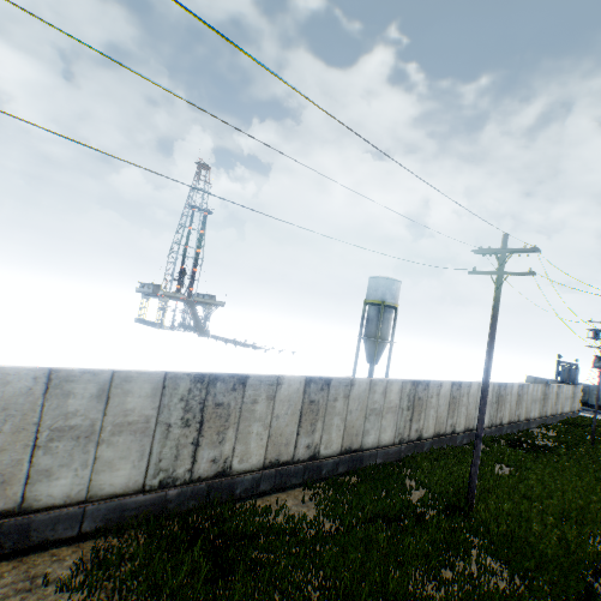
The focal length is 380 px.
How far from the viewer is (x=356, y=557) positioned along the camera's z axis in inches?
372

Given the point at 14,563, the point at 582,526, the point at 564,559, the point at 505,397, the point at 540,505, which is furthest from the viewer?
the point at 505,397

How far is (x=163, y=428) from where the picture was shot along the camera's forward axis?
1008 centimetres

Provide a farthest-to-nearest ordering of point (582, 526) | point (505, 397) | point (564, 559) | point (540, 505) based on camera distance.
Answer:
point (505, 397) > point (540, 505) > point (582, 526) > point (564, 559)

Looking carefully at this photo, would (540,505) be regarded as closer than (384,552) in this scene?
No

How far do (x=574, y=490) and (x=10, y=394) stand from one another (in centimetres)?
2106

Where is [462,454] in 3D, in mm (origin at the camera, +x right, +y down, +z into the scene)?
(8319, 7896, 19105)

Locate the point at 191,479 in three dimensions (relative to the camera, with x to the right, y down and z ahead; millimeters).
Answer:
(-2895, 4857, 10692)

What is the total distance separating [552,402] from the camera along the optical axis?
34291 mm

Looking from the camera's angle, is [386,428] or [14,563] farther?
[386,428]

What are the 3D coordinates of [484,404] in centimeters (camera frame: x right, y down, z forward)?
(643, 368, 1297)

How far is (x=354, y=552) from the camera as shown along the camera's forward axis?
944cm

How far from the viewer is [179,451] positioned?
34.1 ft

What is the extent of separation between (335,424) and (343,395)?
109 centimetres

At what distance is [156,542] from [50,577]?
1886 millimetres

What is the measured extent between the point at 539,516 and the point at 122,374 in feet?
47.5

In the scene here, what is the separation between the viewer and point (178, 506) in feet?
32.9

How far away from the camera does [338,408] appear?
47.5 feet

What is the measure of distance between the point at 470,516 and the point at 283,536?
21.5 ft

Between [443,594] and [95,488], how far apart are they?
831 centimetres

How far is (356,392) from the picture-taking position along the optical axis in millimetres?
15109

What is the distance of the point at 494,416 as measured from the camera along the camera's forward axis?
24970 millimetres

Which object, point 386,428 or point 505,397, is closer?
point 386,428
